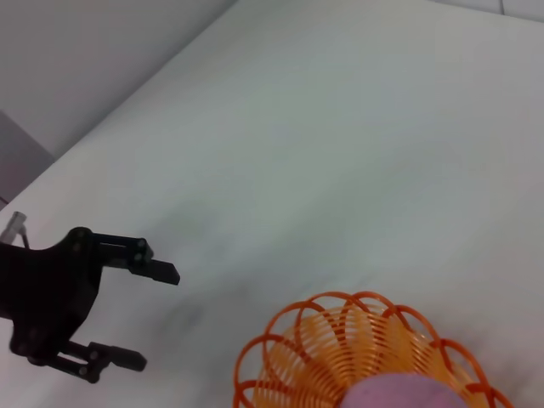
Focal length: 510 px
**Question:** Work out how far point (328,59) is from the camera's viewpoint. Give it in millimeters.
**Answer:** 548 mm

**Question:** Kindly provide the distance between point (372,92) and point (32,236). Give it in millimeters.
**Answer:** 420 mm

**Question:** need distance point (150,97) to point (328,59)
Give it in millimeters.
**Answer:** 263 mm

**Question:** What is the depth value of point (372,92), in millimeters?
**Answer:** 481 mm

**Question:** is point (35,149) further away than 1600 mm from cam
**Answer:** No

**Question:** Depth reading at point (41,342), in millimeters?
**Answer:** 305 mm

